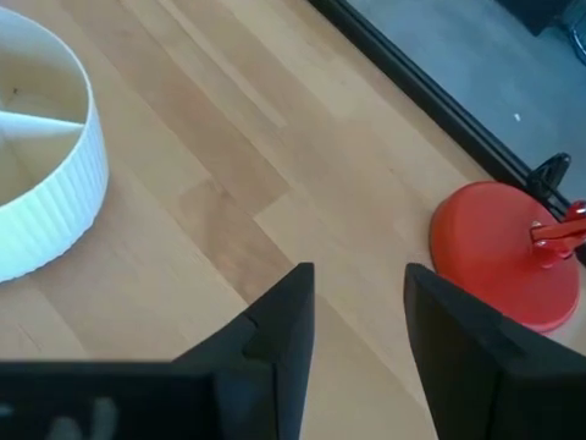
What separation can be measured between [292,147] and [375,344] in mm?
186

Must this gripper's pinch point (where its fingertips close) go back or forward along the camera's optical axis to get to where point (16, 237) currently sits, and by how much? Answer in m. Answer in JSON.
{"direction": "forward", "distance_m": 0.103}

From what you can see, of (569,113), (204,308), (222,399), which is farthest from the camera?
(569,113)

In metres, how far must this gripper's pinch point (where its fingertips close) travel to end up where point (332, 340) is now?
0.201

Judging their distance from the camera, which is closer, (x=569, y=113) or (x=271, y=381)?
(x=271, y=381)

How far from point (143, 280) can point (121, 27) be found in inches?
9.71

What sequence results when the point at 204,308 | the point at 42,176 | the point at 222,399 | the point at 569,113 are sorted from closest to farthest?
the point at 222,399
the point at 42,176
the point at 204,308
the point at 569,113

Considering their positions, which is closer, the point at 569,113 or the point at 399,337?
the point at 399,337

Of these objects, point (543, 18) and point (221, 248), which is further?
point (543, 18)

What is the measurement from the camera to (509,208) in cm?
36.4

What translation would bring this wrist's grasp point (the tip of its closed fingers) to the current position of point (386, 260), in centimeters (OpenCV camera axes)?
(6.2, 1.6, 22.9)

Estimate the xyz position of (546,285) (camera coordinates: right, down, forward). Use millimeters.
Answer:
(227, 59, 338)

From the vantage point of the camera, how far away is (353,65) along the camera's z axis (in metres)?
0.437

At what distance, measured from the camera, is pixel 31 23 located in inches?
9.38

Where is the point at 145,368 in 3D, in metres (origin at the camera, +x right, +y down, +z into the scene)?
(-0.013, 0.013, 0.037)

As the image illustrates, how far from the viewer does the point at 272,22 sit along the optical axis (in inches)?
17.13

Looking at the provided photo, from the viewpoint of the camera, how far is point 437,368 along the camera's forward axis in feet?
0.266

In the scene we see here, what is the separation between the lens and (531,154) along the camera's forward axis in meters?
1.818

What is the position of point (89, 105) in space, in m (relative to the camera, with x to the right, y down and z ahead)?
(-0.112, -0.063, 0.226)

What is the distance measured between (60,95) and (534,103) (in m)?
2.317

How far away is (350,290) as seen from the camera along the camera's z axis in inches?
12.48

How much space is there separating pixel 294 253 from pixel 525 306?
0.664 ft

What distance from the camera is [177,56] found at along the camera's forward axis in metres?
0.379

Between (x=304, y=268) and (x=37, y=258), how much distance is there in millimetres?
202

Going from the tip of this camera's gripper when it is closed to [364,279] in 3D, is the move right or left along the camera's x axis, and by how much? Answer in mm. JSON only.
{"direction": "right", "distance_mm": 41}

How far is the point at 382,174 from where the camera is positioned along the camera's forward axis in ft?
1.246

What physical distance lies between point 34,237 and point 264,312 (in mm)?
197
